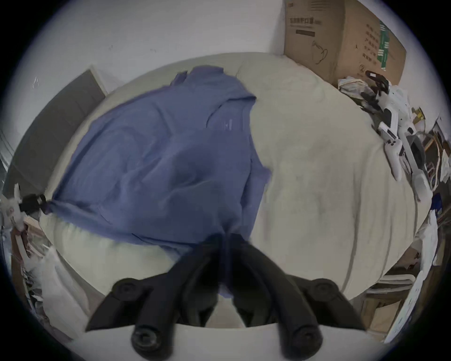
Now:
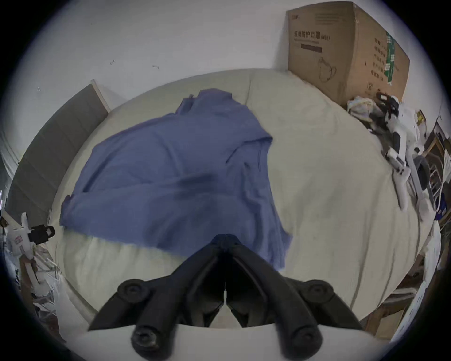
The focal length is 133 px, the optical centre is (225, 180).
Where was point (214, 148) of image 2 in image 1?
[202, 106]
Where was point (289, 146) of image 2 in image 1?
[272, 105]
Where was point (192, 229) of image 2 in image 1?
[173, 167]
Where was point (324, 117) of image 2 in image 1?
[312, 89]
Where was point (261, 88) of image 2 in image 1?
[253, 65]
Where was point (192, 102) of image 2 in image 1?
[185, 76]
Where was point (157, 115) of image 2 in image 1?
[152, 89]
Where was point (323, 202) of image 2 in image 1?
[305, 148]
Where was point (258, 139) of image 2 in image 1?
[242, 98]
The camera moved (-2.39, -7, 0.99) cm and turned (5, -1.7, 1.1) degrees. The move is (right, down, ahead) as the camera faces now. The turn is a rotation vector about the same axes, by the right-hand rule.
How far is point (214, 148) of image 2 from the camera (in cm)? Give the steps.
In image 1: (202, 106)
Lens distortion: too large to triangulate
Depth by eye ≈ 25.6 cm
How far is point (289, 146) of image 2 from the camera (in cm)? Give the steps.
In image 1: (272, 105)
Lens distortion: too large to triangulate
Depth by eye ≈ 23.9 cm
